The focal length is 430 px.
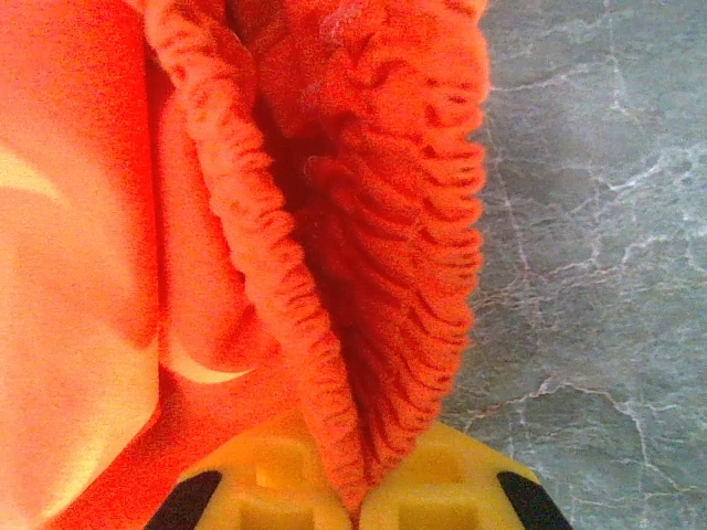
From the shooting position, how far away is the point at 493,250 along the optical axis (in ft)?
0.281

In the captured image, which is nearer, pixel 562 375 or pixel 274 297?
pixel 274 297

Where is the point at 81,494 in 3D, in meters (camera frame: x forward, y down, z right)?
(0.094, 0.051, -0.061)

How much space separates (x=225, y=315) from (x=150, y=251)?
0.018 m

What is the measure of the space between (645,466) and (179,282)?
99 mm

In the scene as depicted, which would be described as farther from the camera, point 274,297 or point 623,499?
point 623,499

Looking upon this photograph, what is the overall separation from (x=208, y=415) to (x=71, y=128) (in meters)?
0.062

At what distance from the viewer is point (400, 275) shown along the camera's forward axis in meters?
0.070

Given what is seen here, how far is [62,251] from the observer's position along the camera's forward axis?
0.077m

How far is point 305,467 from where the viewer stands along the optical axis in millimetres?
71

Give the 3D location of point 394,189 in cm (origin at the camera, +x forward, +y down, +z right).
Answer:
(6.8, -1.1, 0.6)

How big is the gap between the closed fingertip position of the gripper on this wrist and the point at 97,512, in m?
0.064

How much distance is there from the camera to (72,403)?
8.2 centimetres

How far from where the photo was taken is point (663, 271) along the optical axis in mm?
78

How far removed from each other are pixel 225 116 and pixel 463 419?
77 millimetres

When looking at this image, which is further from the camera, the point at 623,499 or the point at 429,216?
the point at 623,499

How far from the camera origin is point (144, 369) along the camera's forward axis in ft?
0.276

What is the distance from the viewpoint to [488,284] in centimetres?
8.7

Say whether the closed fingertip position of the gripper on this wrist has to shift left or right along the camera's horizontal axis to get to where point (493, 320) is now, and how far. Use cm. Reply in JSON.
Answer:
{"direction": "right", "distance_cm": 2.7}

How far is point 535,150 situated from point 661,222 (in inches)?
1.01

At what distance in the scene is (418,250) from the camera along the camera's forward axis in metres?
0.068

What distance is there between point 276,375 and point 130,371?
28 mm

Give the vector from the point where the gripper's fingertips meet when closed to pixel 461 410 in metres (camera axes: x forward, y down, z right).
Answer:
(0.001, -0.003, 0.022)

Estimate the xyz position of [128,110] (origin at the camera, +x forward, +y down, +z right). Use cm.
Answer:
(7.3, -2.6, -3.9)

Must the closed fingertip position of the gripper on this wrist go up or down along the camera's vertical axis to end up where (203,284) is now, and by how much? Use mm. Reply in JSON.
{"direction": "up", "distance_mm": 31}
